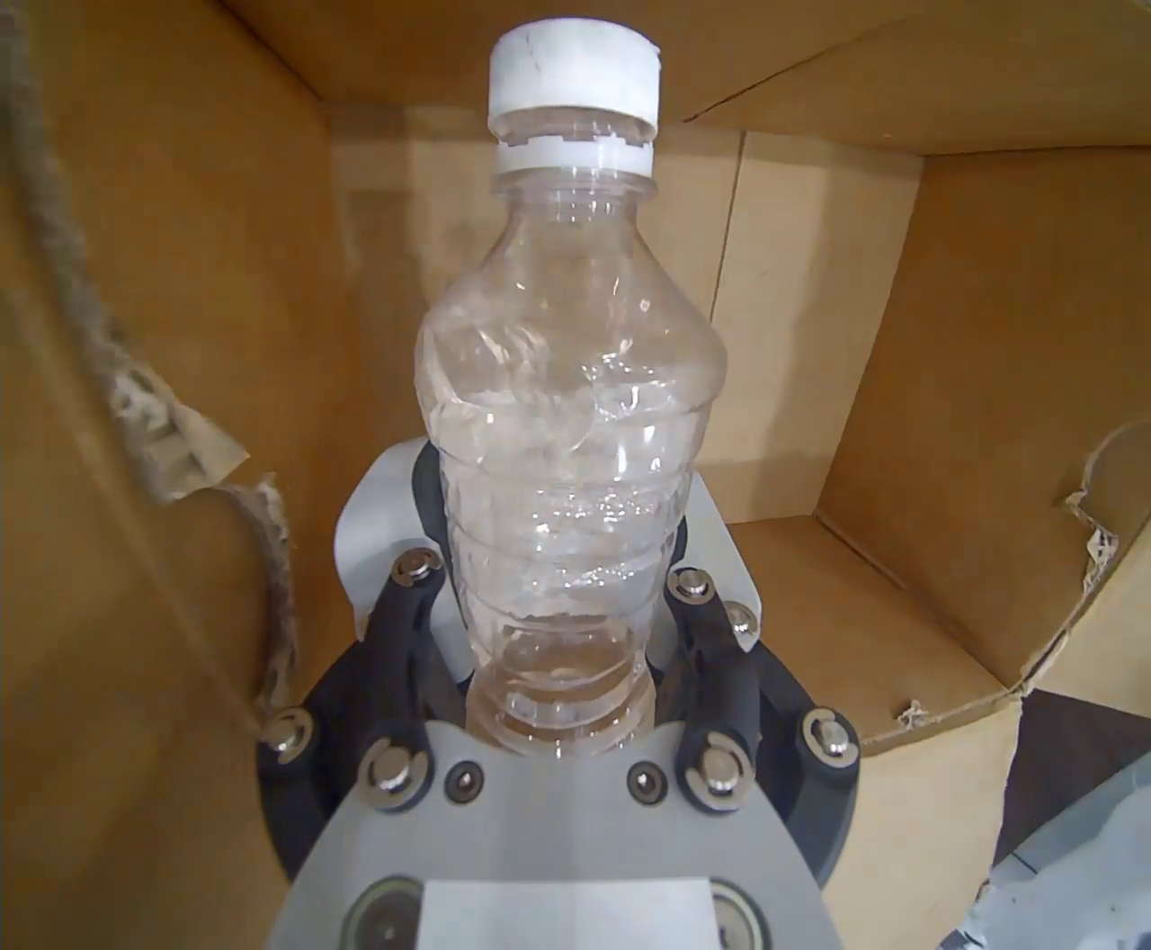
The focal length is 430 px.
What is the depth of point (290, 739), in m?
0.063
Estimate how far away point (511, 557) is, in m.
0.084
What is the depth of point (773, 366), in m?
0.251
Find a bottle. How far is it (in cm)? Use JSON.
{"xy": [569, 377], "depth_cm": 7.0}
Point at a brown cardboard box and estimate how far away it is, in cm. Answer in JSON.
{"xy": [937, 335], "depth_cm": 20.8}
